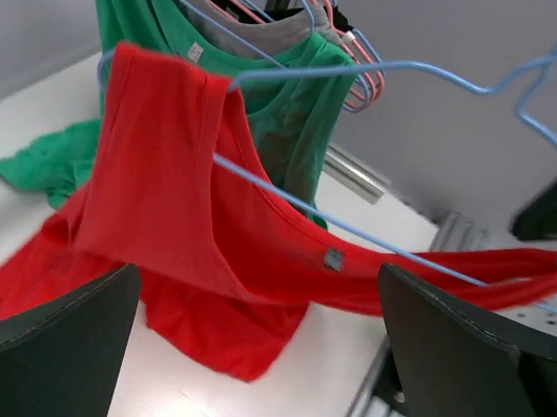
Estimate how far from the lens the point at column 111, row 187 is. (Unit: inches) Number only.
11.6
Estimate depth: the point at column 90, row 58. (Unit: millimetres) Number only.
755
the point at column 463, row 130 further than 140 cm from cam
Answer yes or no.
No.
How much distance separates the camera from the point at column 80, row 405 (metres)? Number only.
0.100
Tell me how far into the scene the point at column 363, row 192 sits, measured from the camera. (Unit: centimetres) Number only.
75.5
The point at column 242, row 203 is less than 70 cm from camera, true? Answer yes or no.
Yes.
